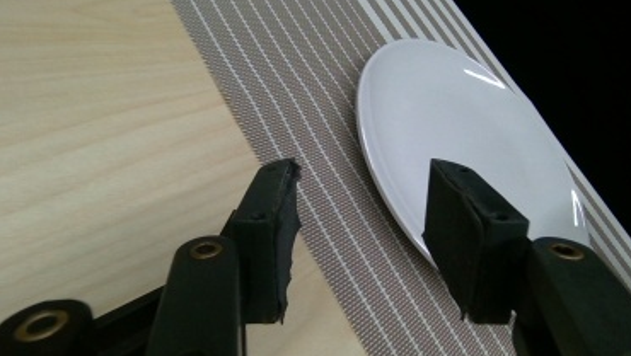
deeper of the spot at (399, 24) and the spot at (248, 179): The spot at (399, 24).
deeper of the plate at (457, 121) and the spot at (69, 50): The plate at (457, 121).
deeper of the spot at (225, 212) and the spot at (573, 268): The spot at (225, 212).
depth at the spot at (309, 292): 167 millimetres.
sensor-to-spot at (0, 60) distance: 152 millimetres.
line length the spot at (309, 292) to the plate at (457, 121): 185 millimetres.
